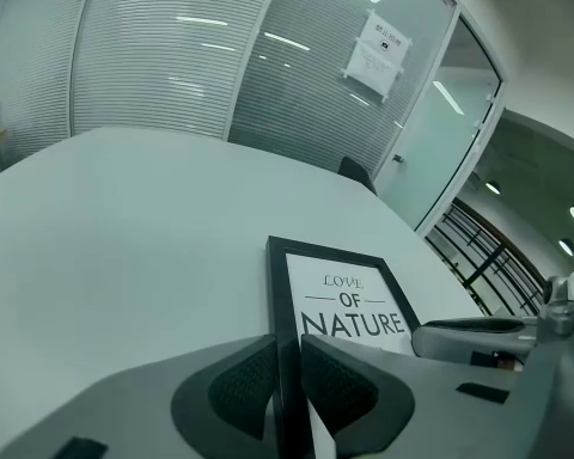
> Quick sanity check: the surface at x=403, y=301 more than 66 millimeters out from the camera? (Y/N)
Y
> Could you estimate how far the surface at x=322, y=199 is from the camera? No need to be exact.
I'd say 388 millimeters.
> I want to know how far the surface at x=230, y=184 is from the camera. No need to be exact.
Somewhere near 301 millimeters.
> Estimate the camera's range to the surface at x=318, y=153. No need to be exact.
Looks like 1199 millimeters.
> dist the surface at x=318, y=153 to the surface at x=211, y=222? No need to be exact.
~1161 millimeters
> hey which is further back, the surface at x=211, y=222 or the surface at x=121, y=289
It would be the surface at x=211, y=222.
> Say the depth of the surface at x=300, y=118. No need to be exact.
It's 1047 millimeters away.
